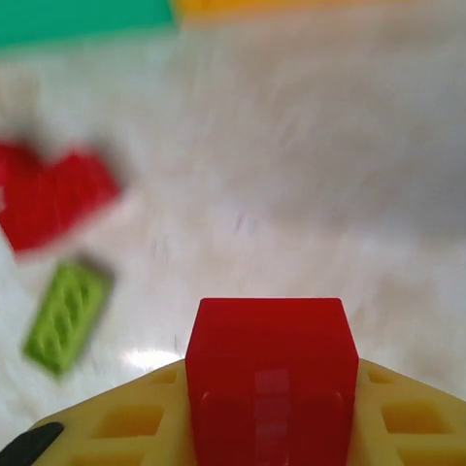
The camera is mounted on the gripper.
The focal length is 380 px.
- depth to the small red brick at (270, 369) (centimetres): 7
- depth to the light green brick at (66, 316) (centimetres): 22
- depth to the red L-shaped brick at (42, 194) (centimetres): 20
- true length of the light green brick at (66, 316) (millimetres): 65
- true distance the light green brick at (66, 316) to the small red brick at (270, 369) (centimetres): 19
